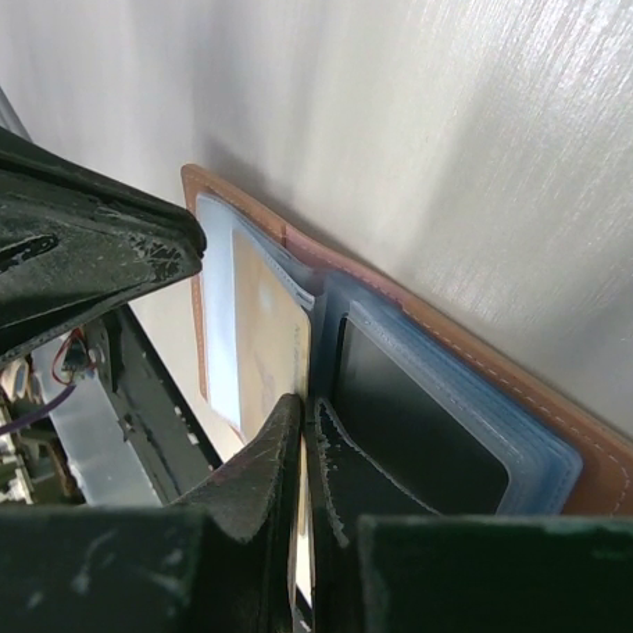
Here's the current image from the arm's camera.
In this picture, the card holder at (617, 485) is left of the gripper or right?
right

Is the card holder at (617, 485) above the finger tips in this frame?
no

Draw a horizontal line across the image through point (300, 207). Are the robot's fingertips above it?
no

